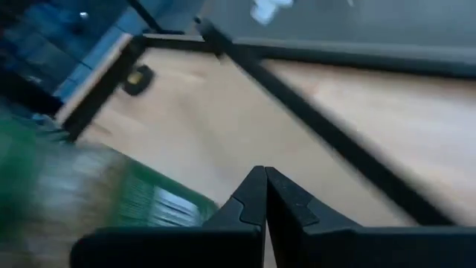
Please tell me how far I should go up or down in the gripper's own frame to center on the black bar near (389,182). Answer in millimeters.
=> Down by 72 mm.
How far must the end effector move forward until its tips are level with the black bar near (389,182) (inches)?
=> 4.4 in.
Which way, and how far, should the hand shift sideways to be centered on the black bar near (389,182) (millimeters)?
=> Right by 135 mm.
